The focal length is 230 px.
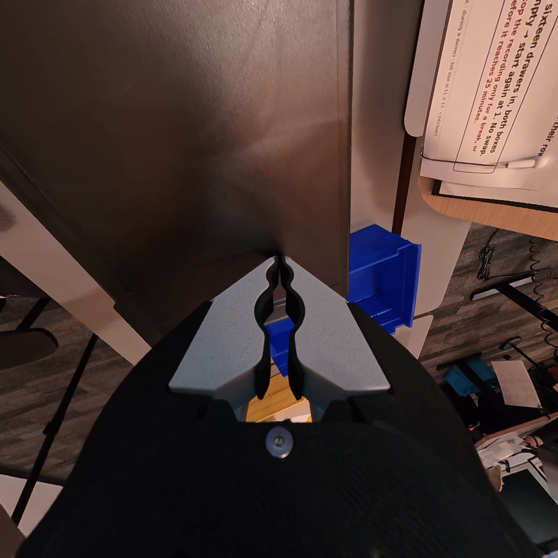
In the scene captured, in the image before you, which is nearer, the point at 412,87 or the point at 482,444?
the point at 412,87

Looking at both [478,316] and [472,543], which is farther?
[478,316]

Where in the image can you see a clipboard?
(483, 90)

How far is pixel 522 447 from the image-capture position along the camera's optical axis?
237.3cm

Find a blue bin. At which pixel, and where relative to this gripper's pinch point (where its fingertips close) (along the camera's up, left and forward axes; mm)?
(383, 277), offset (-12, -211, 320)

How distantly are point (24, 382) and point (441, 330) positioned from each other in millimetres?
3241

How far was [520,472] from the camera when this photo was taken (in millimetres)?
3733

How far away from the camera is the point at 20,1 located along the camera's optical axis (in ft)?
0.236

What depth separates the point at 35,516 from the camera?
2.103 metres

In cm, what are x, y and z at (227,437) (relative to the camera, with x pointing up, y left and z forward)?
(-3.4, 1.1, 5.0)

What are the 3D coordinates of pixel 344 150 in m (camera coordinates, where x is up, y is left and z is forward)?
(0.067, -0.034, 0.123)

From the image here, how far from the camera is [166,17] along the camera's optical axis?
8.1cm

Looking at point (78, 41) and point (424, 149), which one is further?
point (424, 149)

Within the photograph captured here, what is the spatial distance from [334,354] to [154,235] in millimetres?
110

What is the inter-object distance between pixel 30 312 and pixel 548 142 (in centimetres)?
124.8

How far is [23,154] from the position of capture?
0.308ft

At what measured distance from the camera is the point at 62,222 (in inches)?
4.40

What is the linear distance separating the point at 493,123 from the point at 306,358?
0.277 meters

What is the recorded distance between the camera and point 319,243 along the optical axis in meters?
0.155
